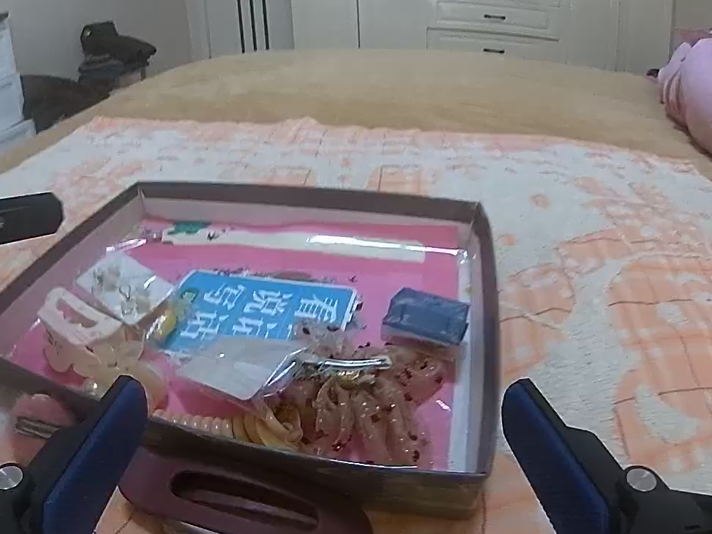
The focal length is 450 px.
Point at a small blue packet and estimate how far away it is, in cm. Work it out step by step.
Pixel: (416, 315)
Edges: (387, 312), (467, 322)
Size in the image = √((467 − 387)² + (322 − 312)²) = 81 px
True size ≈ 4.3 cm
Depth = focal length × true size ÷ size in the image = 450 × 4.3 ÷ 81 = 23.9 cm
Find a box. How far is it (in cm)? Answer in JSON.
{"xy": [237, 213], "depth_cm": 37.5}
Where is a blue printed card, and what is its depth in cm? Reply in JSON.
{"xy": [225, 305], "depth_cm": 28.4}
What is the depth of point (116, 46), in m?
2.002
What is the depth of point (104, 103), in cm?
92.4
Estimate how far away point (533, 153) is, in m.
0.509
